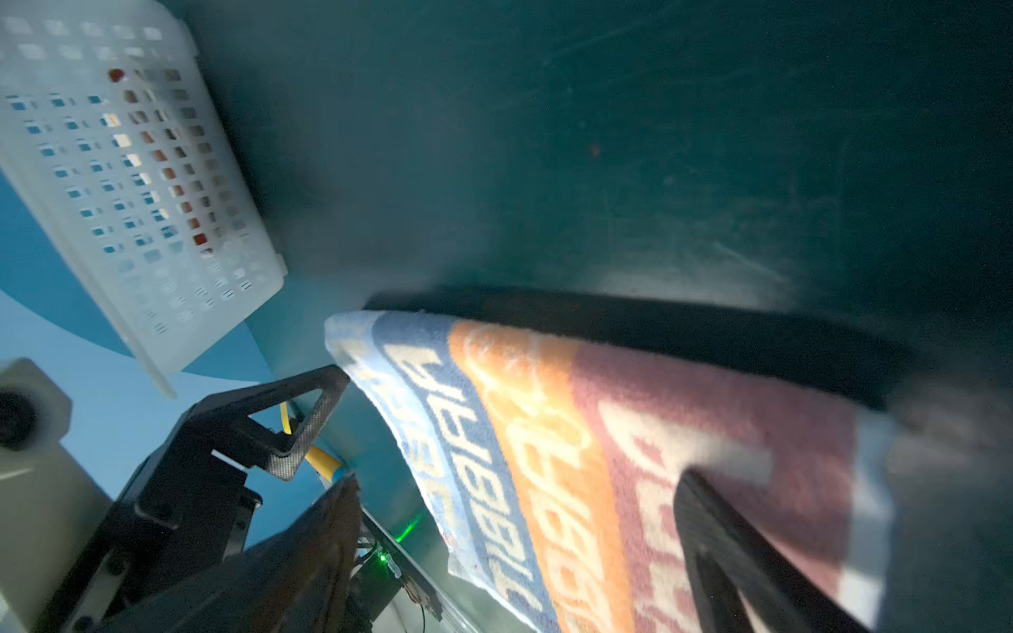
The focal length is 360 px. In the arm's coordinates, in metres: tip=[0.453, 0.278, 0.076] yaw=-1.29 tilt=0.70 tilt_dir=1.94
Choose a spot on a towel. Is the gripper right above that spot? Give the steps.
Towel: at (550, 433)
Where the gripper would land: (571, 418)
Offset right in the picture ≈ -0.009 m
Offset up in the picture ≈ -0.015 m
Picture right, in the arm's axes = (cos(yaw), sin(yaw)) = (cos(-1.29), sin(-1.29)) = (0.277, -0.961)
Picture up, in the arm's axes = (-sin(yaw), cos(yaw)) = (0.961, 0.277)
Move = offset right · picture right + offset up · picture up = -0.009 · (0.277, -0.961) + (-0.015) · (0.961, 0.277) = (-0.017, 0.004) m
Goal = tip + move = (0.453, 0.278) + (-0.017, 0.004) = (0.436, 0.282) m
Length of the move = √((-0.017)² + 0.004²) = 0.017 m
Lined up (within 0.02 m)? 0.017 < 0.02, so yes
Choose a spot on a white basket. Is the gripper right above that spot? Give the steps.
White basket: at (117, 161)
Where the gripper would land: (571, 418)
Offset right in the picture ≈ -0.274 m
Offset up in the picture ≈ 0.051 m
Picture right, in the arm's axes = (cos(yaw), sin(yaw)) = (cos(-1.29), sin(-1.29)) = (0.277, -0.961)
Picture up, in the arm's axes = (-sin(yaw), cos(yaw)) = (0.961, 0.277)
Move = offset right · picture right + offset up · picture up = -0.274 · (0.277, -0.961) + 0.051 · (0.961, 0.277) = (-0.027, 0.277) m
Goal = tip + move = (0.453, 0.278) + (-0.027, 0.277) = (0.426, 0.555) m
Length of the move = √((-0.027)² + 0.277²) = 0.278 m
Lined up (within 0.02 m)? 0.278 ≥ 0.02, so no
